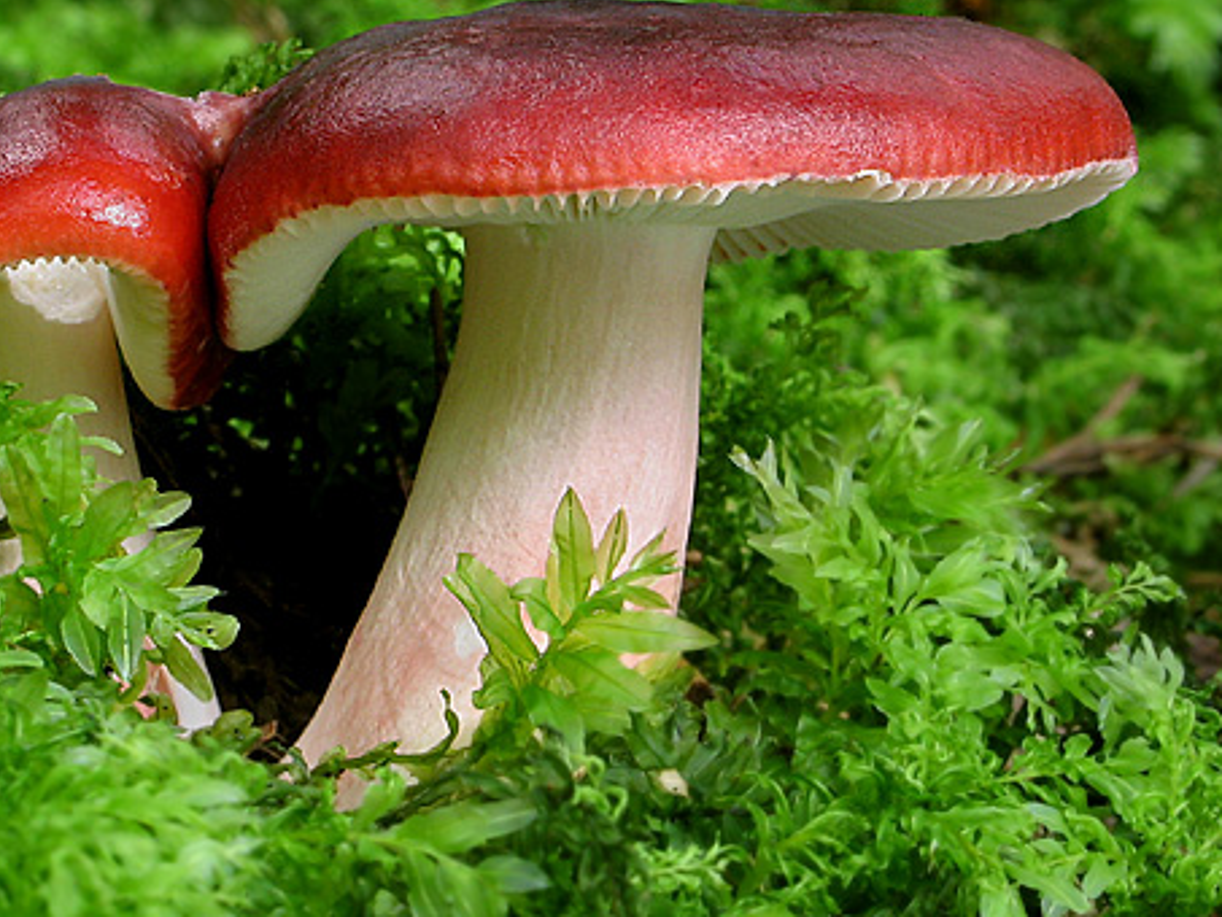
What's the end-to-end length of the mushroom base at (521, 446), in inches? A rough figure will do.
Around 2 inches.
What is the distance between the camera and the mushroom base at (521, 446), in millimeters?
Around 180 millimeters.
